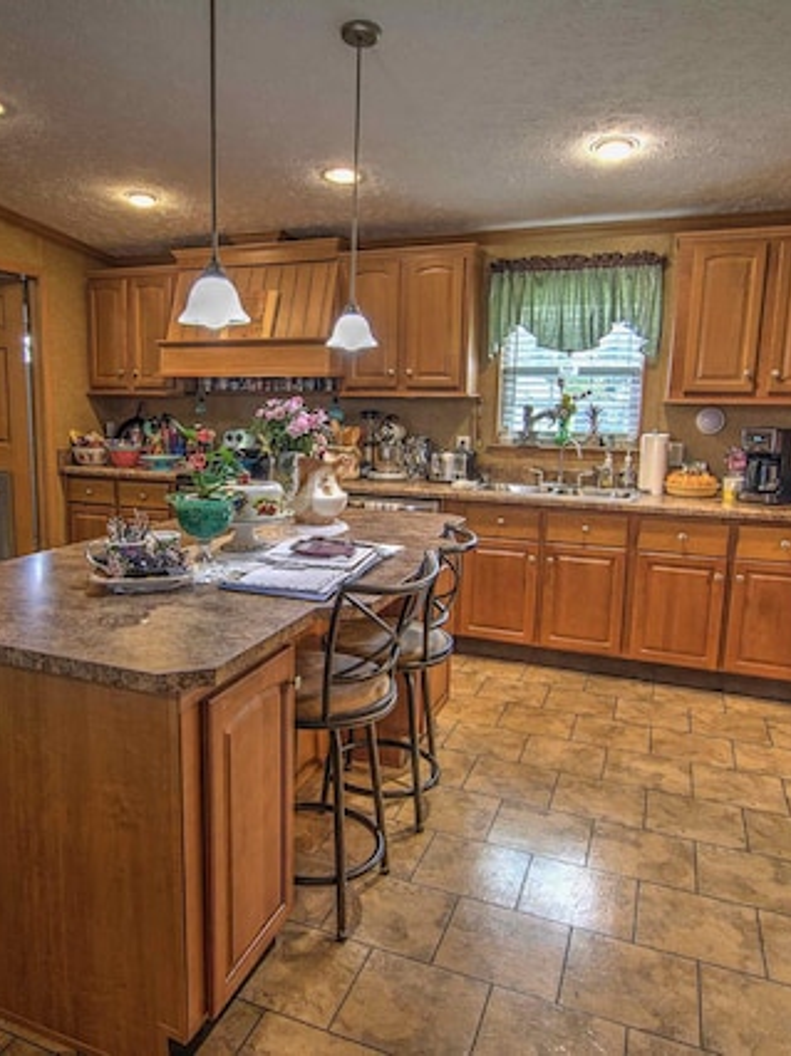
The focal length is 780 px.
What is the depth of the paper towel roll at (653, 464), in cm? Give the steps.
Edge pixels: (655, 432), (649, 495)
Real size ≈ 34.4 cm
Size in the image = √((655 − 649)² + (495 − 432)²) = 63 px
Depth = focal length × real size ÷ size in the image = 780 × 34.4 ÷ 63 = 425.9 cm
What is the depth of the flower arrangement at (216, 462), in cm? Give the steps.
Edge pixels: (202, 426), (202, 498)
Real size ≈ 21.8 cm
Size in the image = 498 − 426 = 72 px
Depth = focal length × real size ÷ size in the image = 780 × 21.8 ÷ 72 = 236.2 cm
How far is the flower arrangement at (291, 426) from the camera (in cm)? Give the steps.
Edge pixels: (251, 426), (331, 426)
Real size ≈ 26.6 cm
Size in the image = 331 − 251 = 80 px
Depth = focal length × real size ÷ size in the image = 780 × 26.6 ÷ 80 = 259.4 cm
